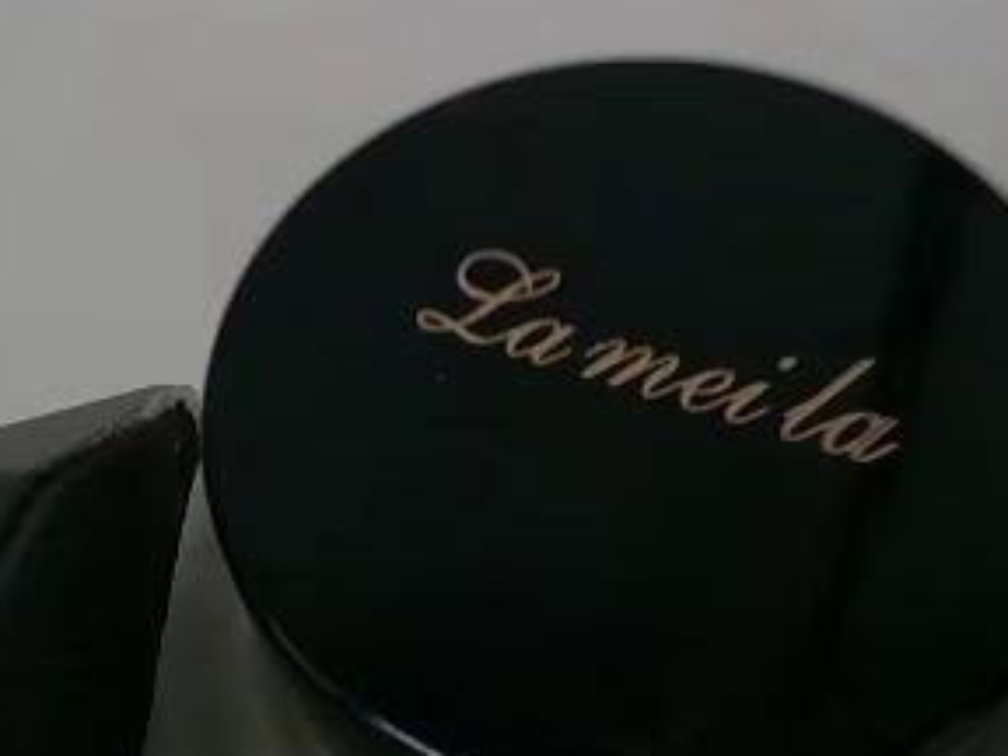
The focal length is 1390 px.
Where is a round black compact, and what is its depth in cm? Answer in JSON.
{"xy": [659, 435], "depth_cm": 7.9}
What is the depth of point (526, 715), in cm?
6.9
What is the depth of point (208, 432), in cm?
8.0
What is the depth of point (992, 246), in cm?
8.5
